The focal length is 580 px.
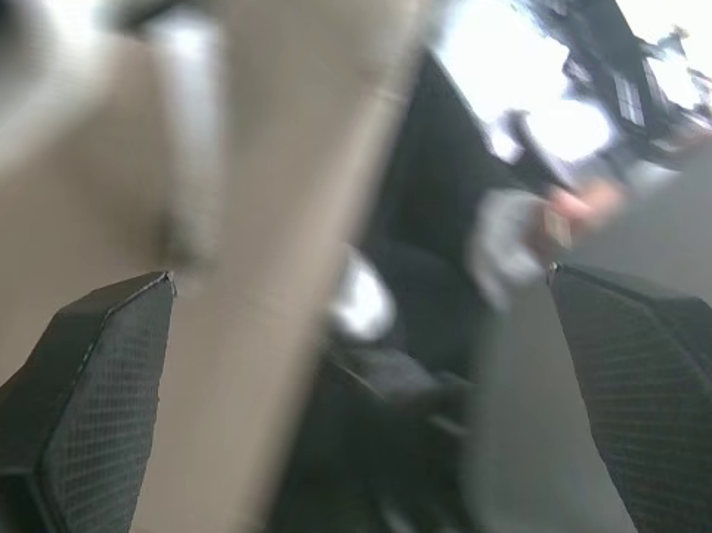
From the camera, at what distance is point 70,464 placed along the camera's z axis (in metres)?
0.060

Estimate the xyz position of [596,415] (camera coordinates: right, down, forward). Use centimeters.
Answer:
(3.7, 2.3, 9.2)

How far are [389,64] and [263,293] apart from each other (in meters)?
0.184

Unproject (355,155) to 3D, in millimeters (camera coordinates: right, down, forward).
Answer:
(0, -47, 250)

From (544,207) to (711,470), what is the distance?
825mm

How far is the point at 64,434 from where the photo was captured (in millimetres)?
59

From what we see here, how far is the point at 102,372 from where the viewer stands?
0.225ft

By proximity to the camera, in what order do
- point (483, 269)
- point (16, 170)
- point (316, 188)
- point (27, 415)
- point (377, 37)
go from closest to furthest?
1. point (27, 415)
2. point (16, 170)
3. point (316, 188)
4. point (377, 37)
5. point (483, 269)

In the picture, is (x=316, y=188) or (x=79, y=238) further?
(x=316, y=188)

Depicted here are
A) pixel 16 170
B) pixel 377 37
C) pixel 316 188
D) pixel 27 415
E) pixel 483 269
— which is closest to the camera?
pixel 27 415

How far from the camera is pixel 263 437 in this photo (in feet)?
0.515

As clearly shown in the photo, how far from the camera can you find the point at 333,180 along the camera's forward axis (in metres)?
0.231

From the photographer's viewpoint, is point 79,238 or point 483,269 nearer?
point 79,238

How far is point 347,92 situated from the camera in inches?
10.56

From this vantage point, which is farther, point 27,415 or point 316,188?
point 316,188

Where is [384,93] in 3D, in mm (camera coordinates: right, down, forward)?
(14, -87, 294)

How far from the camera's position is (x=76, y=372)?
6.4cm

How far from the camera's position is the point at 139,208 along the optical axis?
15.4 cm

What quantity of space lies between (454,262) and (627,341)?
0.774 meters

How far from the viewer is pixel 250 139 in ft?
0.661
